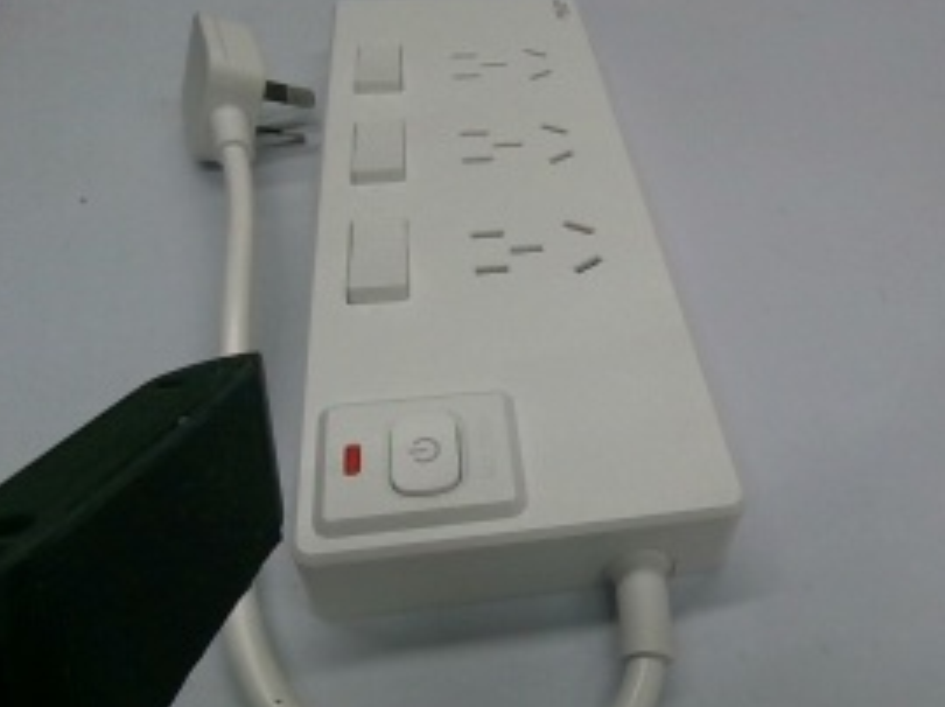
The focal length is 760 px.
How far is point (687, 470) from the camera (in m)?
0.150
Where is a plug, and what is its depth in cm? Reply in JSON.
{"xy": [222, 68], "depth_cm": 21.3}
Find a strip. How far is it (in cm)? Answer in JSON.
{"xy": [512, 306], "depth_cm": 17.3}
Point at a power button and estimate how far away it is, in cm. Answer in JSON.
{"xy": [421, 460], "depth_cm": 14.3}
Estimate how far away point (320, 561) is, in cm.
13.4
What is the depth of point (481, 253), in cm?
18.4
